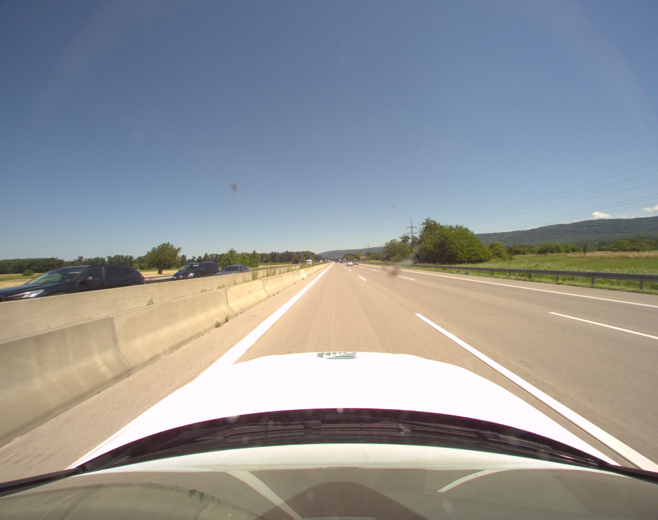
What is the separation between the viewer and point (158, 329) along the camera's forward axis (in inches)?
167

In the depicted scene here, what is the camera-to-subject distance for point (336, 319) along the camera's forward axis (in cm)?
633

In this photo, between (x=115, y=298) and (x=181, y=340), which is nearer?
(x=181, y=340)

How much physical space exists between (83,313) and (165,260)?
6557 cm

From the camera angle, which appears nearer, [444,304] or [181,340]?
[181,340]

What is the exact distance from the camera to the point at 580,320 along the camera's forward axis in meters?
5.89

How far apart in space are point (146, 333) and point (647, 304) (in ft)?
43.4

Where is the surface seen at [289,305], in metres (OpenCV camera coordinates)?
(-1.53, 1.60, 8.55)

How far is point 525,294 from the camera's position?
1010 cm

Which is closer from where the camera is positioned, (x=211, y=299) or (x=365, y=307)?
(x=211, y=299)

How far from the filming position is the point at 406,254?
76.6m

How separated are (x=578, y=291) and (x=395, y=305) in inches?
362

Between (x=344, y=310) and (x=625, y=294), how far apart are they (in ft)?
37.7

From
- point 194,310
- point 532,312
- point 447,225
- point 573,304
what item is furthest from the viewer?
point 447,225

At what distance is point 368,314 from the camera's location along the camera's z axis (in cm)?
686

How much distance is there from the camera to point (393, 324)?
5.74 m

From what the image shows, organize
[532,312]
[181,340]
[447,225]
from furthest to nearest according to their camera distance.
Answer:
[447,225] > [532,312] > [181,340]

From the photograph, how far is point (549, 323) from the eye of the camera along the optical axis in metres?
5.70

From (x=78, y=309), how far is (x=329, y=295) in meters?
7.73

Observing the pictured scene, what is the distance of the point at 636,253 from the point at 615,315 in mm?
97136

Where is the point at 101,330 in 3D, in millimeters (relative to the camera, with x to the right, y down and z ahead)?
(-3073, 945, 3262)

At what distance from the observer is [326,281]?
59.1 feet

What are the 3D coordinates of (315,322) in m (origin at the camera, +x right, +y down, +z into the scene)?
(-0.46, 1.57, 6.17)
